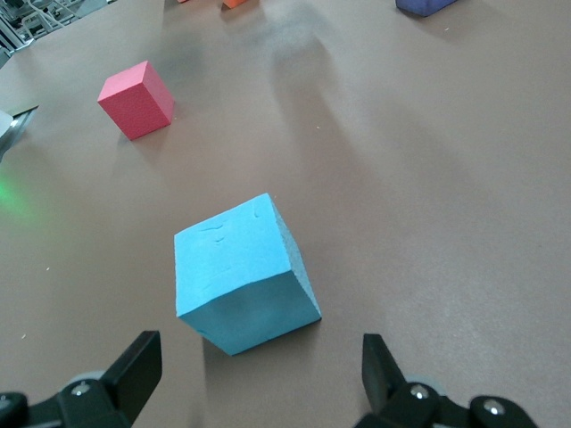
[request] Before grasping the blue block at 244,293, what lateral and vertical alignment move is needed?
[reply] 1.1 cm to the left, 1.8 cm up.
[request] remaining fingertip advance to the blue block at 244,293?
[reply] 1.6 cm.
